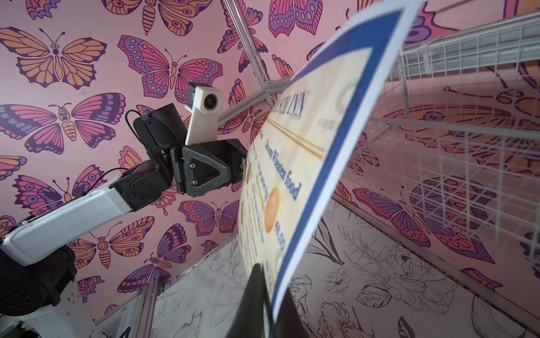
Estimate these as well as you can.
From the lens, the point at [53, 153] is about 56.6 cm away.
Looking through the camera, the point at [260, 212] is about 10.5 cm away.
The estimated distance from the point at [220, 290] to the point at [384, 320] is 44.5 cm.
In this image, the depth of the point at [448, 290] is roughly 35.8 cm.
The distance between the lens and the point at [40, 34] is 49.9 cm.
